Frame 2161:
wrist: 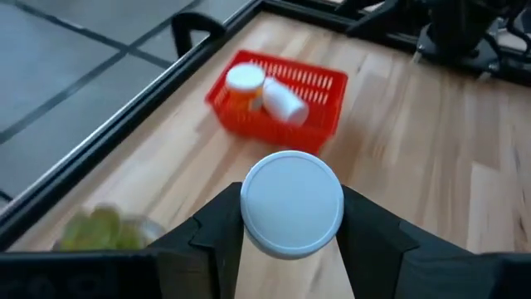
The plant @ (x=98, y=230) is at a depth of 194 mm.
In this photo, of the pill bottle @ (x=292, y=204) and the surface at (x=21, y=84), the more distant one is the surface at (x=21, y=84).
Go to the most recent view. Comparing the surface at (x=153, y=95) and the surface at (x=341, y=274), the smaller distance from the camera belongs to the surface at (x=341, y=274).
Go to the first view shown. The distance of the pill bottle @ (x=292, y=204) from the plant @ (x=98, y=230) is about 170 mm.
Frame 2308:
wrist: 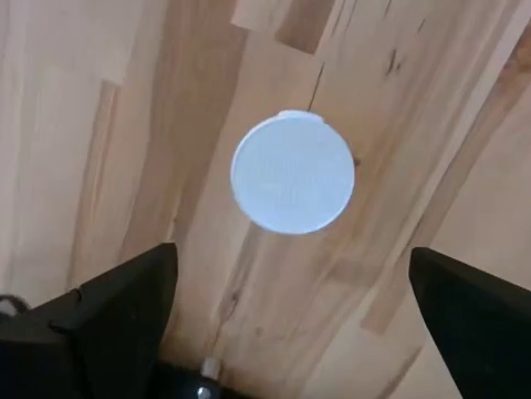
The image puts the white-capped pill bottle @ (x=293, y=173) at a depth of 130 mm.
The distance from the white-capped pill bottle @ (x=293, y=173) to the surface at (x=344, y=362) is 161 mm.
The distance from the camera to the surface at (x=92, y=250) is 219 mm.
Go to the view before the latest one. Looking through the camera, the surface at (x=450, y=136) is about 363 mm away.
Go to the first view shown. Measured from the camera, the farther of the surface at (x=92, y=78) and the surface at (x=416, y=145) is the surface at (x=92, y=78).
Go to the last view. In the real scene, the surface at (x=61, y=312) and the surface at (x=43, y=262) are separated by 191 mm, point to point.
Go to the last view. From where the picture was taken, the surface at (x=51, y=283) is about 228 mm away.
